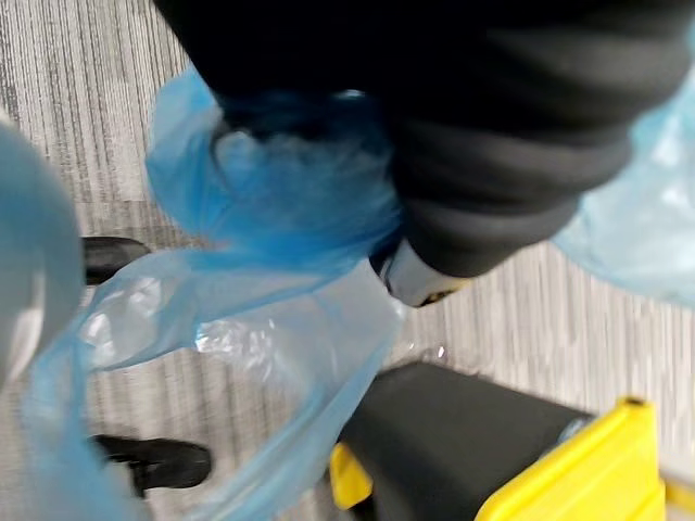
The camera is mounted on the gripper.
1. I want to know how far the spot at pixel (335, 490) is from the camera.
607 millimeters
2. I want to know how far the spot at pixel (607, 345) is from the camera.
1172 millimeters
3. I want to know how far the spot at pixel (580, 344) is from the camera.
1105 millimeters
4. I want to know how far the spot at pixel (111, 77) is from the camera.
509 millimeters
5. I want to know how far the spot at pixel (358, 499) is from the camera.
597 millimeters
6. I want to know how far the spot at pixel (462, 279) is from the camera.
80 millimeters
